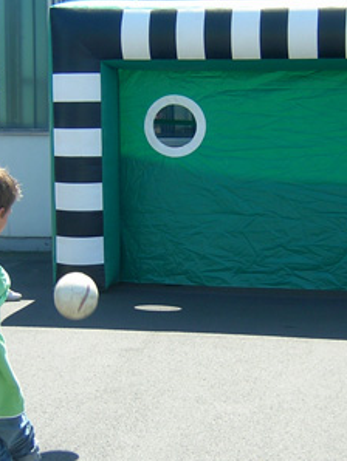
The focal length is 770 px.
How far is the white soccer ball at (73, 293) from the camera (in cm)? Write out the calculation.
Edges: (76, 271), (76, 320)
Physical size ~ 23.1 cm
Apparent size = 320 - 271 = 49 px
Distance from the camera = focal length * physical size / apparent size = 770 * 23.1 / 49 = 363.0 cm
